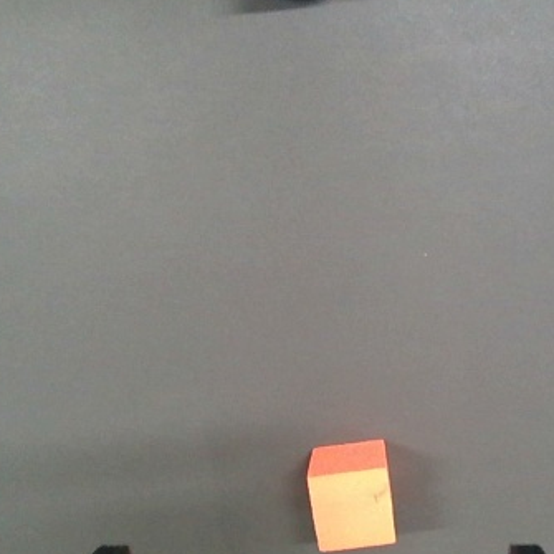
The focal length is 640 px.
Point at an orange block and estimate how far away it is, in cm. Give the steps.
Position in the image: (351, 496)
Opposite edges: (344, 444), (356, 548)
Size in pixels = √((356 - 344)² + (548 - 444)²) = 105 px
True size ≈ 8.2 cm
Distance = focal length × true size / size in pixels = 640 × 8.2 / 105 = 50.0 cm
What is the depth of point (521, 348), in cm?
52.0
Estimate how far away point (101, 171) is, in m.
0.497
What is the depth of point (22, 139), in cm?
49.4
